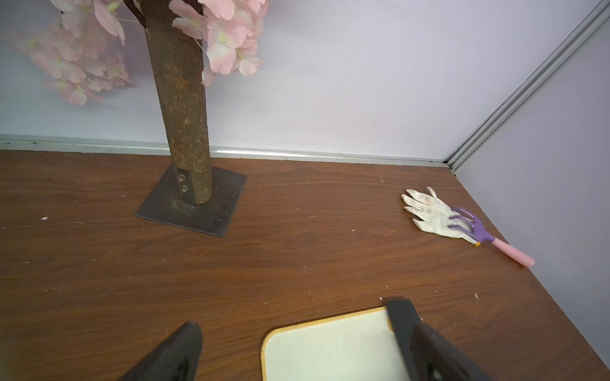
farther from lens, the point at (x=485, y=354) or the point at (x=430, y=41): the point at (x=430, y=41)
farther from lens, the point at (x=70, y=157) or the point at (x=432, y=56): the point at (x=432, y=56)
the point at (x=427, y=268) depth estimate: 42.3 cm
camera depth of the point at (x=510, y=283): 45.8 cm
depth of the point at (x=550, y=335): 40.7 cm
